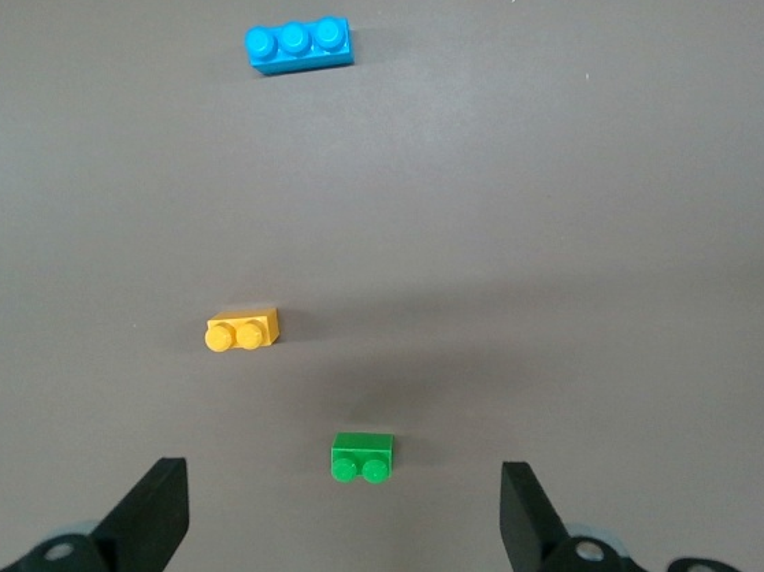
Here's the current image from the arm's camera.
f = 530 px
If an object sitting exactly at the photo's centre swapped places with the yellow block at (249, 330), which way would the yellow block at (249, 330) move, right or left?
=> right
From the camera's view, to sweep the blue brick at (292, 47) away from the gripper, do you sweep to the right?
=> no
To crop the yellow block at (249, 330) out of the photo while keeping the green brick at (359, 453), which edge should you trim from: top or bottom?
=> top
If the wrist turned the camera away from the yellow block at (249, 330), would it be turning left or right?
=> right
